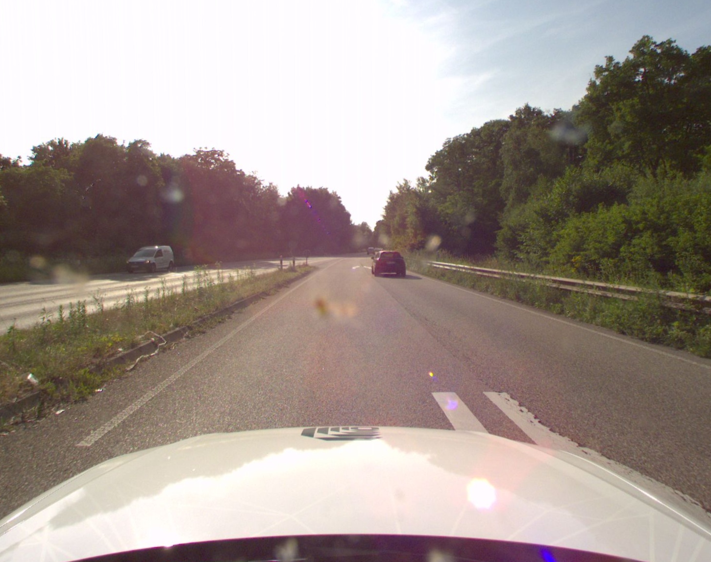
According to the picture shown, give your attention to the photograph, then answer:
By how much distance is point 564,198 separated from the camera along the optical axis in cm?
2962

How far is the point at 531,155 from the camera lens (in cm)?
4665

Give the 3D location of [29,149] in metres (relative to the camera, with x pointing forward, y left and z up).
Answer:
(39.25, 28.39, 11.25)

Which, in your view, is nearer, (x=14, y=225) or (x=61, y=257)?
(x=14, y=225)

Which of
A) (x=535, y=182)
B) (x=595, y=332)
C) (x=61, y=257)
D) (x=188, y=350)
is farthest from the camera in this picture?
(x=535, y=182)

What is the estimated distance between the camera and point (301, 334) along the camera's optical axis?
8770 mm

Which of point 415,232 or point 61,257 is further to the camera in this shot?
point 415,232

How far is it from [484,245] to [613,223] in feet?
149

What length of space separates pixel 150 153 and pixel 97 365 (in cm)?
4220

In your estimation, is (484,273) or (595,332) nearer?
(595,332)

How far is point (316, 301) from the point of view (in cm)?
1427

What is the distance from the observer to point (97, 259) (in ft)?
112

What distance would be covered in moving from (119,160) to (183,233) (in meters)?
15.5

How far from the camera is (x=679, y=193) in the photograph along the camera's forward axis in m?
24.4

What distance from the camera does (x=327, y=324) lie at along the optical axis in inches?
391

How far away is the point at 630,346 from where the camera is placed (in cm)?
793

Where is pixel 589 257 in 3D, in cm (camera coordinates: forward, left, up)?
(2402, -1149, 119)

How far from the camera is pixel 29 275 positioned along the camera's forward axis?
24466 mm

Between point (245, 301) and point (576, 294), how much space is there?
27.4ft

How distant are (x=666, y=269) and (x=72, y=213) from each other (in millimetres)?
40746

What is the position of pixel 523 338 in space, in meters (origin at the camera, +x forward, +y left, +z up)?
(8.61, -2.93, -0.98)

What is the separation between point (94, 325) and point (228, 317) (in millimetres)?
3426

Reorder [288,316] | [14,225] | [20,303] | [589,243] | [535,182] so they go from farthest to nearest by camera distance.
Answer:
[535,182], [14,225], [589,243], [20,303], [288,316]
